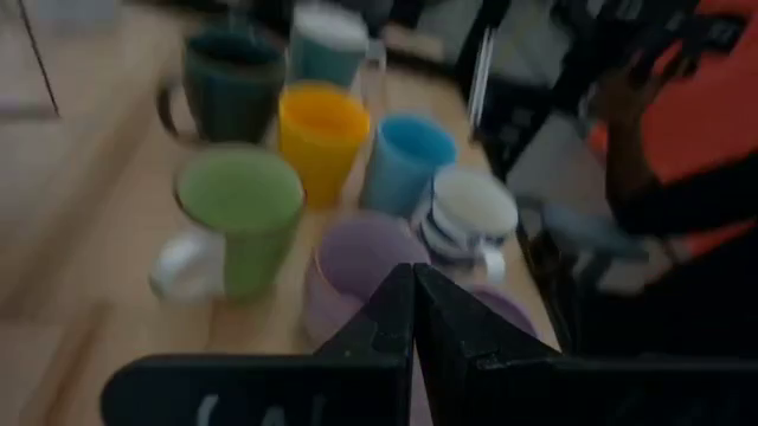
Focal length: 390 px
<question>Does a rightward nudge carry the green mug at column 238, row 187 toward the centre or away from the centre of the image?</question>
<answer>toward the centre</answer>
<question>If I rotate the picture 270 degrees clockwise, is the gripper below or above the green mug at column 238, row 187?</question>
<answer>above</answer>
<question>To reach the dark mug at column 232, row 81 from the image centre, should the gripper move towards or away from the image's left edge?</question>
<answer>towards</answer>
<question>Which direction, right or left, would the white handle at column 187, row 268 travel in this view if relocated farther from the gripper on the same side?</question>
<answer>left</answer>
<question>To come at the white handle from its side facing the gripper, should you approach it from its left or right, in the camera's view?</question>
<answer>right</answer>
